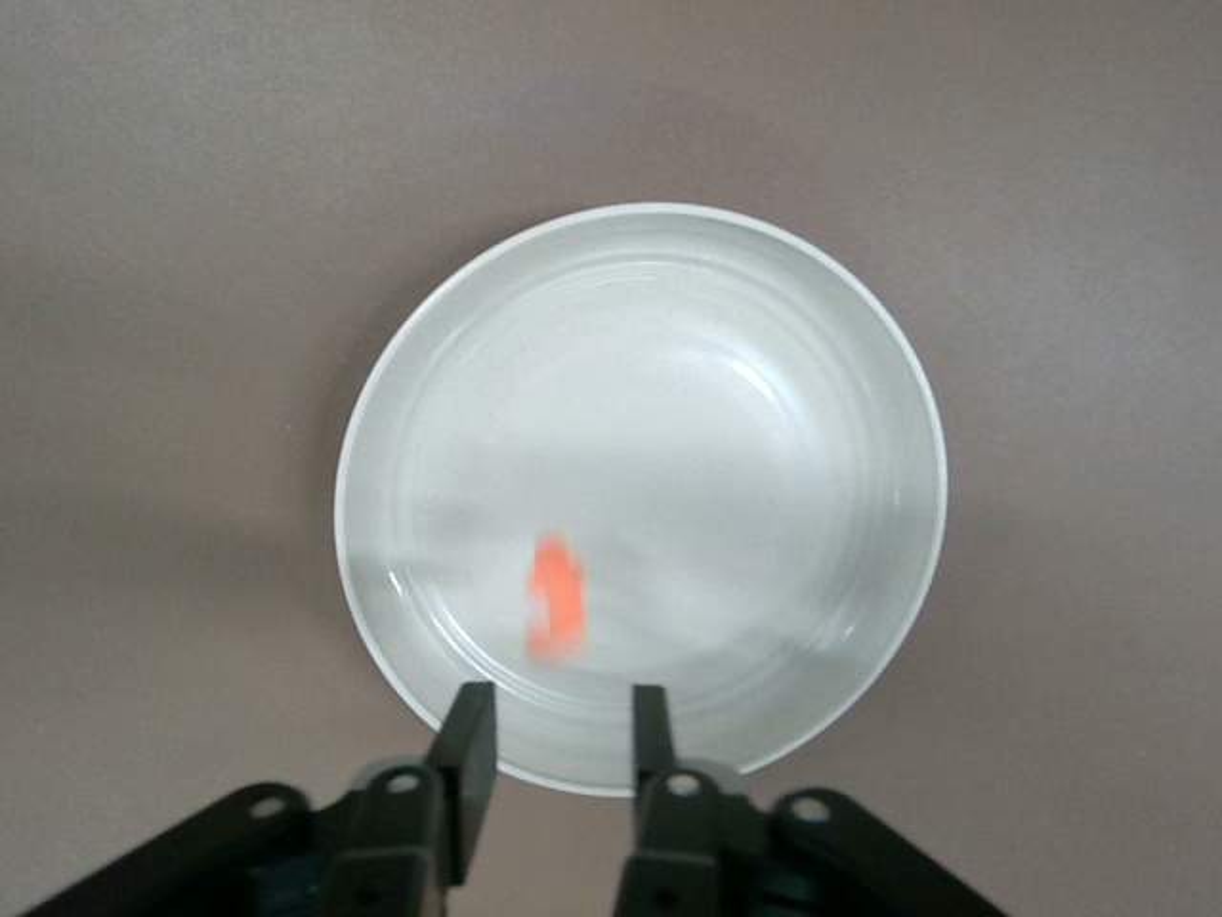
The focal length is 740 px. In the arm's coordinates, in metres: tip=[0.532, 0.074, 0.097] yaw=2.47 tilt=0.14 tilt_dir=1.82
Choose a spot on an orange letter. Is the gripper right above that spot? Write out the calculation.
Orange letter: at (556, 598)
Going straight down, the gripper lands at: (549, 577)
Error right in the image: about 0.003 m
Error up in the image: about -0.008 m
Image right, in the arm's axes = (cos(yaw), sin(yaw)) = (cos(2.47), sin(2.47)) = (-0.783, 0.622)
Image up, in the arm's axes = (-sin(yaw), cos(yaw)) = (-0.622, -0.783)
Move = error right * image right + error up * image up = 0.003 * (-0.783, 0.622) + (-0.008) * (-0.622, -0.783) = (0.003, 0.008) m
New position = tip + move = (0.532, 0.074) + (0.003, 0.008) = (0.535, 0.082) m
Distance to move = sqrt(0.003^2 + 0.008^2) = 0.009 m
Lined up (within 0.02 m)? 0.009 < 0.02, so yes
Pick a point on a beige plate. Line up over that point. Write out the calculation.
Beige plate: at (764, 423)
Going straight down, the gripper lands at: (549, 577)
Error right in the image: about 0.076 m
Error up in the image: about 0.053 m
Image right, in the arm's axes = (cos(yaw), sin(yaw)) = (cos(2.47), sin(2.47)) = (-0.783, 0.622)
Image up, in the arm's axes = (-sin(yaw), cos(yaw)) = (-0.622, -0.783)
Move = error right * image right + error up * image up = 0.076 * (-0.783, 0.622) + 0.053 * (-0.622, -0.783) = (-0.092, 0.006) m
New position = tip + move = (0.532, 0.074) + (-0.092, 0.006) = (0.440, 0.080) m
Distance to move = sqrt((-0.092)^2 + 0.006^2) = 0.092 m
Lined up already (within 0.02 m)? 0.092 >= 0.02, so no
